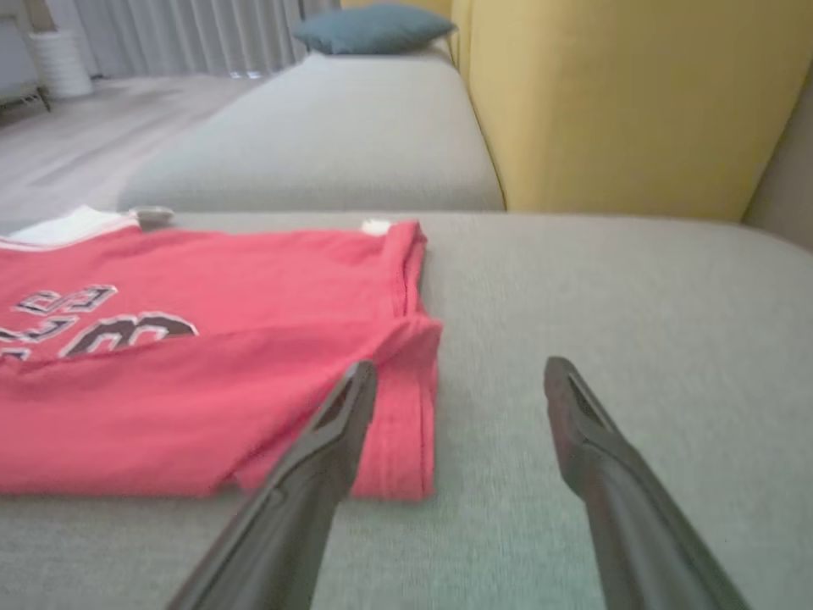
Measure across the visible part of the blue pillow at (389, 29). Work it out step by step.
Real size ≈ 58.7 cm
Edge pixels: (295, 29), (453, 29)
Apparent size = 453 - 295 = 158 px
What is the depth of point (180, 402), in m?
0.19
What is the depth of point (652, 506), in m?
0.07
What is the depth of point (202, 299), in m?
0.27
